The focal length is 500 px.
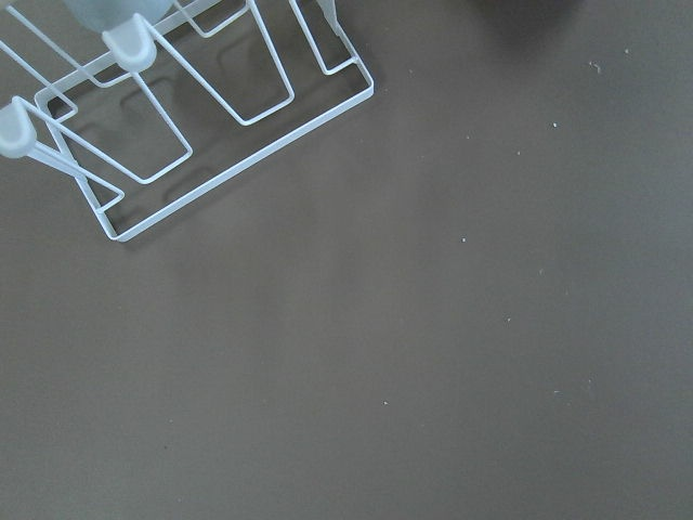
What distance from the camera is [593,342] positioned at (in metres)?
0.362

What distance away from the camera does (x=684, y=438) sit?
0.354m

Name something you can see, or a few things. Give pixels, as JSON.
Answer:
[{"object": "wire rack", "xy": [195, 109]}]

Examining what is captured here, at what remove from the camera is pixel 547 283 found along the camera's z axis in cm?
36.7

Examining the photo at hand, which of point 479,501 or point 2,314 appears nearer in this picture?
point 479,501

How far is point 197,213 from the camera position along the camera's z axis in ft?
1.253

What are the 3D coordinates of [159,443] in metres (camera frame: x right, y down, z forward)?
(-0.137, 0.132, 0.368)

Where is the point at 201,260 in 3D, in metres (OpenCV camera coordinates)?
(-0.109, -0.002, 0.379)

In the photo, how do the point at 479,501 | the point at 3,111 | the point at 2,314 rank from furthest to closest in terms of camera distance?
the point at 2,314, the point at 479,501, the point at 3,111

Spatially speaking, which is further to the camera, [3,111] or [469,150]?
[469,150]

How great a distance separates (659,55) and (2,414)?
1.846 feet

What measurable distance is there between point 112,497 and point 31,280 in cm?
17.3

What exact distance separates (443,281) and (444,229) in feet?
0.127

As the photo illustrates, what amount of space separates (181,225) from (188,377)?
0.372 feet

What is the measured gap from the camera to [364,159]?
0.380 meters

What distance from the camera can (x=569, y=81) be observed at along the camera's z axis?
0.379m

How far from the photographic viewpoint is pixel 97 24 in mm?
300

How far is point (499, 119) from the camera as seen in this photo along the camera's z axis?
37.9 centimetres
